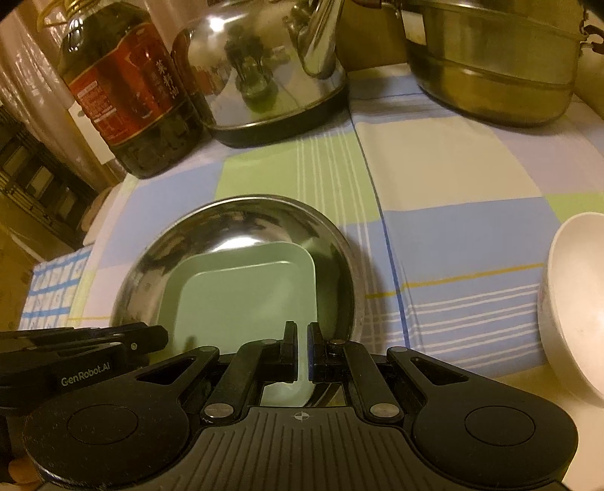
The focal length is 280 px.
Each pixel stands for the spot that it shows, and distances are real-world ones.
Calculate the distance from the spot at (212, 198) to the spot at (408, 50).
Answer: 32.1cm.
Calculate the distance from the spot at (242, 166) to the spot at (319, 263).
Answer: 19.2cm.
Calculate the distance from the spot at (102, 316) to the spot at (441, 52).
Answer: 48.6cm.
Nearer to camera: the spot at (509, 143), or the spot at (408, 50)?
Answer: The spot at (509, 143).
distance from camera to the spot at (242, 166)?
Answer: 33.1cm.
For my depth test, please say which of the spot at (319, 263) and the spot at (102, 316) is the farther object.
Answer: The spot at (102, 316).
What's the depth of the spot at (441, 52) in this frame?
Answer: 22.1cm.
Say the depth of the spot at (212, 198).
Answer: 31.2cm.
